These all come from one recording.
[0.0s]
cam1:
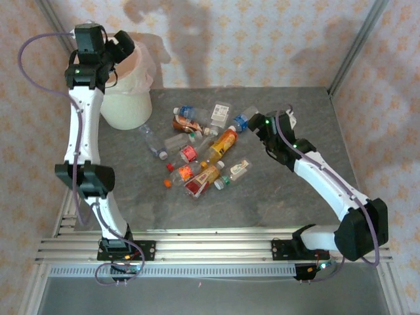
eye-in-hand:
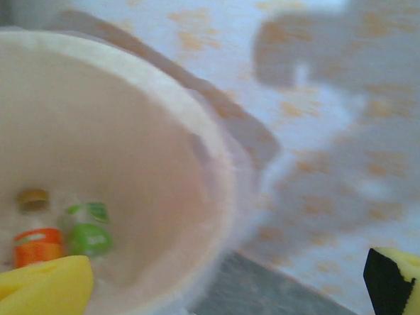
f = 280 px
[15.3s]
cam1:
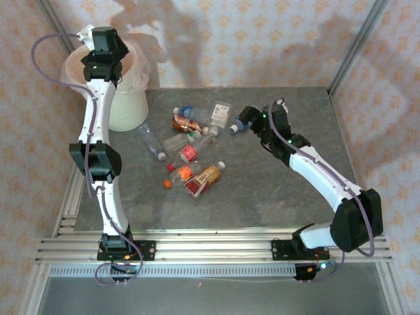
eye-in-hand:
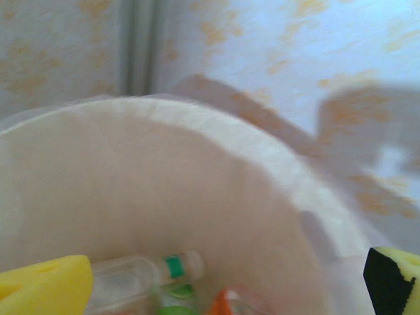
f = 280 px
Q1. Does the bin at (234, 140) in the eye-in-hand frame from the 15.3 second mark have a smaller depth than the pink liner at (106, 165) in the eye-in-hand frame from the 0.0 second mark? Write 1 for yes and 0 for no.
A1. 1

